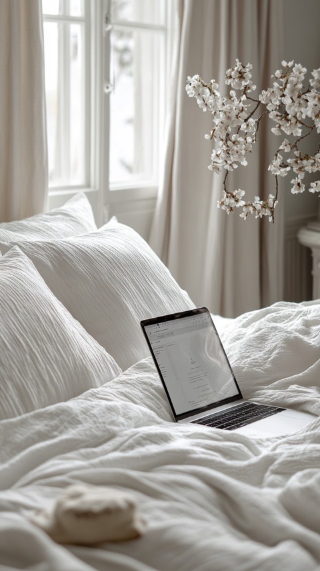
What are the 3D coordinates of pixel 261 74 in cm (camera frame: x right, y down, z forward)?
(44, -91, 323)

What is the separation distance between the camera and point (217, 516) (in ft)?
3.61

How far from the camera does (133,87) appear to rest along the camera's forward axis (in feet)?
9.96

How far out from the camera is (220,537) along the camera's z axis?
3.33ft

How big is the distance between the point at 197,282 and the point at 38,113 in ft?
3.81

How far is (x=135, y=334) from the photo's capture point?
1776mm

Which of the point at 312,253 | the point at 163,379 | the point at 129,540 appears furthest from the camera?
the point at 312,253

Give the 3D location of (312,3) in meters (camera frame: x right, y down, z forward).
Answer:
(0.73, -1.36, 3.60)

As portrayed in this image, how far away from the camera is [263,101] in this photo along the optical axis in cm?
161

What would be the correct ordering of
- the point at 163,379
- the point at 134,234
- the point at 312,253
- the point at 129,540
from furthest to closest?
the point at 312,253
the point at 134,234
the point at 163,379
the point at 129,540

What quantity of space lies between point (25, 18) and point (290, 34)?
5.34 ft

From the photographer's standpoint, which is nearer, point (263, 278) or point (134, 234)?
point (134, 234)

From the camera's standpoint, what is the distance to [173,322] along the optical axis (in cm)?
166

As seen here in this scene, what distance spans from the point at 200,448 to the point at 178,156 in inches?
75.2

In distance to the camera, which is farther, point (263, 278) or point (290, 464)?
point (263, 278)

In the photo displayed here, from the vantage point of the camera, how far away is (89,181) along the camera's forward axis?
2867mm

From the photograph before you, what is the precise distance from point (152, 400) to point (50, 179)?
4.66ft

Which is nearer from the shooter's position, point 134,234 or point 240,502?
point 240,502

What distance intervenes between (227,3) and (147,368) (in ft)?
6.27

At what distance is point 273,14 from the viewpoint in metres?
3.20

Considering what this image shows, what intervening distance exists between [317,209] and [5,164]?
2020mm

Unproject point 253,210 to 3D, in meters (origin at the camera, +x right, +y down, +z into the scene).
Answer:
(0.21, -0.17, 1.67)

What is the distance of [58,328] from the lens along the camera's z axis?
1.54 m
